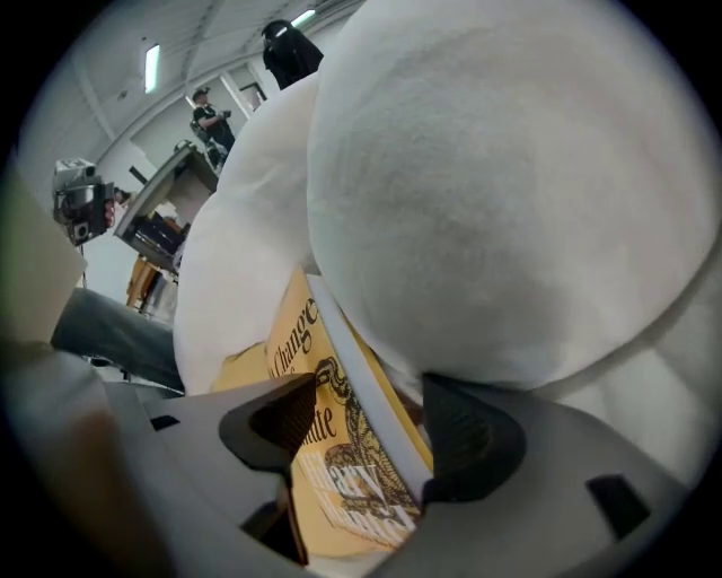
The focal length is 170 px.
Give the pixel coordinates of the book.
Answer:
[339, 452]

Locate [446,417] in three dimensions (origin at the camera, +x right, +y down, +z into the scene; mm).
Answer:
(38, 58, 64)

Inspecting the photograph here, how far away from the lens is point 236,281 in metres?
0.21

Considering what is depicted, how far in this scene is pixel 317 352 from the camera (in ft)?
0.39

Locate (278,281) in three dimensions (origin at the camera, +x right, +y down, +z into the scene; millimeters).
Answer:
(-103, -12, 190)

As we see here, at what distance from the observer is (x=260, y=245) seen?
18.3 centimetres

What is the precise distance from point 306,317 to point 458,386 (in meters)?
0.10

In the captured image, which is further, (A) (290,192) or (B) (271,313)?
(B) (271,313)

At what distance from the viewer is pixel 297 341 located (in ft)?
0.39

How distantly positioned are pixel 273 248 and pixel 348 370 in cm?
16.1

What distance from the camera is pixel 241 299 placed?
8.35 inches

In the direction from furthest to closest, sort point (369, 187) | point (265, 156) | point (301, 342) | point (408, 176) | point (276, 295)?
point (276, 295) → point (265, 156) → point (301, 342) → point (369, 187) → point (408, 176)

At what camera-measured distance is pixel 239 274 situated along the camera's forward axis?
203mm

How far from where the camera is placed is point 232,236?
0.19 m

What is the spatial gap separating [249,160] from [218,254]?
14.2cm

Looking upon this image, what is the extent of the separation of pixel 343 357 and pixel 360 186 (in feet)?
0.33

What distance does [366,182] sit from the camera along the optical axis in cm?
9.1

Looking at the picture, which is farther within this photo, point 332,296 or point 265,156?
point 265,156
